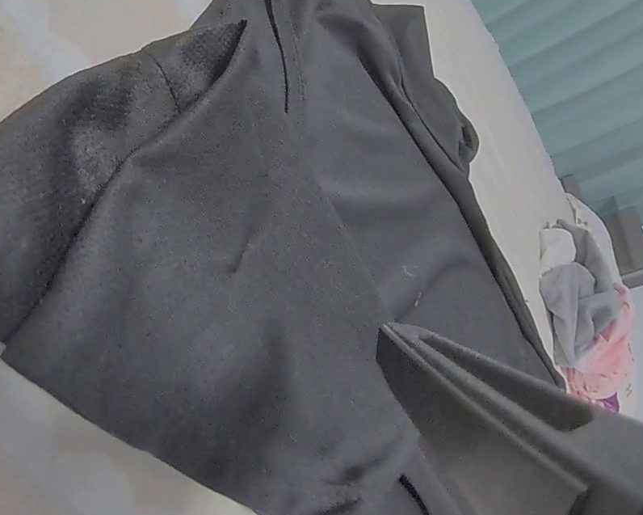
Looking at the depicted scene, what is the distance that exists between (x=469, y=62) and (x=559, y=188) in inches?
32.40

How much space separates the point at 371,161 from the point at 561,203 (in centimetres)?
114.8

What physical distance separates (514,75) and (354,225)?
63.77 inches

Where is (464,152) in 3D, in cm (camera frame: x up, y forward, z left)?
(8.3, 36.1, -12.6)

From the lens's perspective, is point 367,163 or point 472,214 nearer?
point 367,163

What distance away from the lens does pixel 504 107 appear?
31.39 inches

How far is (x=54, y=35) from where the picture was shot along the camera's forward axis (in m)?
0.098

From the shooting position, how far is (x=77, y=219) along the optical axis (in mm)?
99

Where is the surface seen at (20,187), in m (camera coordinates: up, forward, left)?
(0.013, 0.084, 0.072)

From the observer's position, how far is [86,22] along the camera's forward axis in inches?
4.28

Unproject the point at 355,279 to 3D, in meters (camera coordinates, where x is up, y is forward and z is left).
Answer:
(-0.009, 0.187, -0.014)

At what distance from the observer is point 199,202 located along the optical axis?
0.130m

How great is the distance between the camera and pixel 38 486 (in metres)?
0.084

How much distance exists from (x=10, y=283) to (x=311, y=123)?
15.8cm

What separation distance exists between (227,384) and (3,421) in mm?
66

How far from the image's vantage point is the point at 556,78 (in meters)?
1.465

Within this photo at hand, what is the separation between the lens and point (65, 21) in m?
0.102

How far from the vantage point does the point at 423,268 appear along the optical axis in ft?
0.892

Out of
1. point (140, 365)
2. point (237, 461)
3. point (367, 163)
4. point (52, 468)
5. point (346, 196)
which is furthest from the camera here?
point (367, 163)

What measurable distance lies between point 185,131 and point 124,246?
0.046 m

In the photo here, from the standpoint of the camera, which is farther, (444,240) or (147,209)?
(444,240)

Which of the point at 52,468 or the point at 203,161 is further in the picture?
the point at 203,161

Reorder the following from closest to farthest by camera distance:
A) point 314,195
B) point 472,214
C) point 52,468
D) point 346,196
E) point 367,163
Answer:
point 52,468
point 314,195
point 346,196
point 367,163
point 472,214
